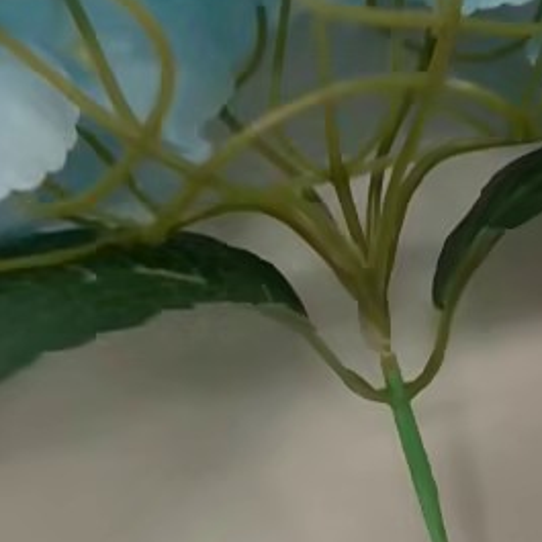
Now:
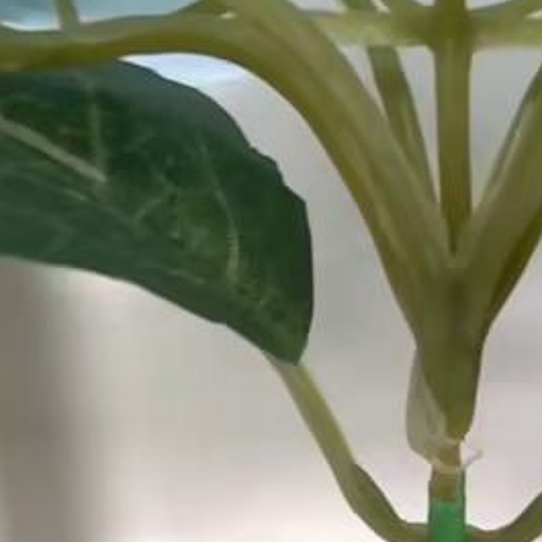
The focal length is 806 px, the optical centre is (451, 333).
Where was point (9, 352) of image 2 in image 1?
out of view
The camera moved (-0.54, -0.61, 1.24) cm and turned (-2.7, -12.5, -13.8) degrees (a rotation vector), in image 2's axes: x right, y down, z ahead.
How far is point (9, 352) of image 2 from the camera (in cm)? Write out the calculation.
Same point in image 1: out of view, so can't triangulate
Depth ≈ 16.1 cm
